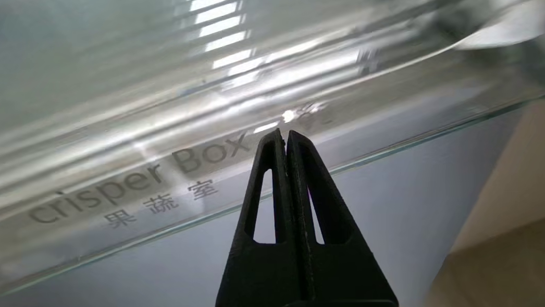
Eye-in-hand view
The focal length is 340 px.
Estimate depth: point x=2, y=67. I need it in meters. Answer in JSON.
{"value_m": 0.270}
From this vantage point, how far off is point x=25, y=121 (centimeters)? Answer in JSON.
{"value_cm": 27.6}
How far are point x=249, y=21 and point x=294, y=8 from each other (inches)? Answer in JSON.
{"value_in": 1.6}
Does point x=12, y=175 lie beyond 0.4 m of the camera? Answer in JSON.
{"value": false}
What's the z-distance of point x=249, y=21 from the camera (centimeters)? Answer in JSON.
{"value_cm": 29.9}
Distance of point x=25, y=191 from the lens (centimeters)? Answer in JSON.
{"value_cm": 27.5}
